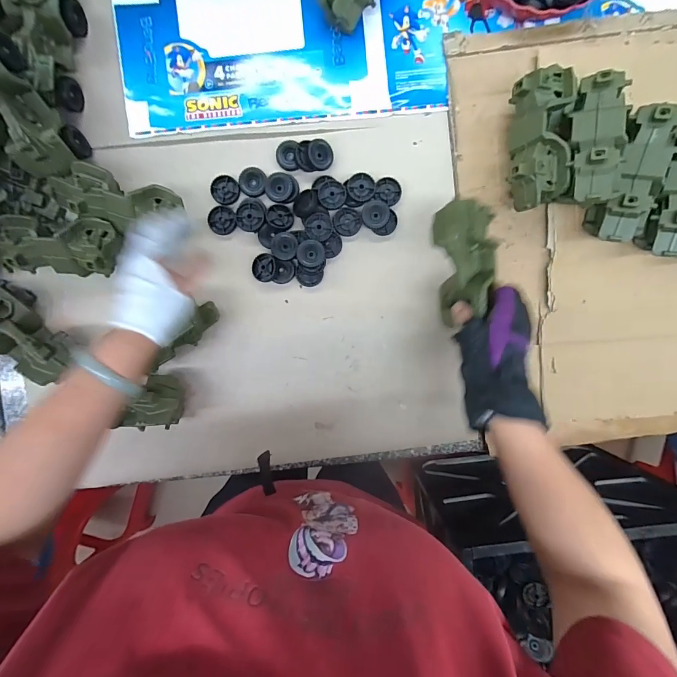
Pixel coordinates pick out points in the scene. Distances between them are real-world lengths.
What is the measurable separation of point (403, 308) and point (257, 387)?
28.0cm

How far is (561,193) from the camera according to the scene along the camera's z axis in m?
0.508

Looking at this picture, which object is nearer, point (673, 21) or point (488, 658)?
point (488, 658)

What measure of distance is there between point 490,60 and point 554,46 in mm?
98

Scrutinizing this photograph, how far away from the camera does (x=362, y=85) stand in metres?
0.560

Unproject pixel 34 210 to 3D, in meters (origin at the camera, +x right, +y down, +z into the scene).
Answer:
(-0.479, -0.202, 0.555)

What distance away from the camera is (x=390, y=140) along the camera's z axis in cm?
56.6

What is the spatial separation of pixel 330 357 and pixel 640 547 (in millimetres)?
623

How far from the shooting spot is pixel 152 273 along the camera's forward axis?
35.1cm

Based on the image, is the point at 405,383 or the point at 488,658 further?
the point at 405,383

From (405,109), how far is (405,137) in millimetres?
45

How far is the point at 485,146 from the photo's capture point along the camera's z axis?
56.1 cm

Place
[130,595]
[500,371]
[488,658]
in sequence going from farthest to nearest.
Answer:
1. [500,371]
2. [130,595]
3. [488,658]

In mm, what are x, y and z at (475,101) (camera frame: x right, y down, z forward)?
(215, -373, 554)

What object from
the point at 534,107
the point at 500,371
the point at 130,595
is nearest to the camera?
the point at 130,595

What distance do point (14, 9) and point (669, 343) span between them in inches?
44.64

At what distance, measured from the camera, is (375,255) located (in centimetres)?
57.5

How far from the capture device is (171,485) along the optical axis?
51.06 inches

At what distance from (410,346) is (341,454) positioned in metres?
0.218

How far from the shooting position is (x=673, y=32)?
21.67 inches

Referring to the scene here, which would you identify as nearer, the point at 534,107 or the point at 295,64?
the point at 534,107

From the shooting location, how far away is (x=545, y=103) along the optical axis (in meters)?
0.478

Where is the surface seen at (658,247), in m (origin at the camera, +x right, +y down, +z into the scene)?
(0.483, -0.137, 0.530)
